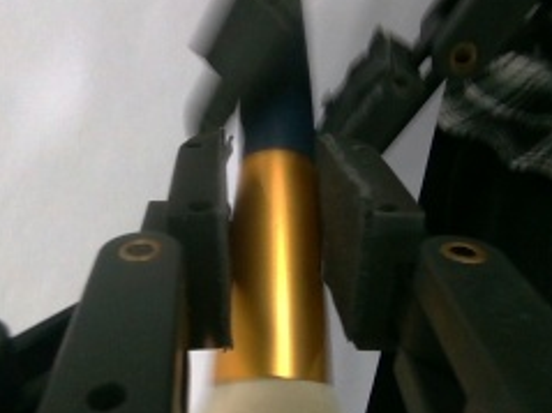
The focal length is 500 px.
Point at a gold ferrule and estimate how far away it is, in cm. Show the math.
Position in the image: (276, 289)
Edges: (271, 151), (271, 377)
Span in the image = 377 - 151 = 226 px
Real span ≈ 4.3 cm
Distance = focal length · real span / span in the image = 500 · 4.3 / 226 = 9.5 cm
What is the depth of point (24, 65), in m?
0.18
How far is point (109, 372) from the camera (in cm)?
5.6
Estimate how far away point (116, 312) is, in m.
0.07
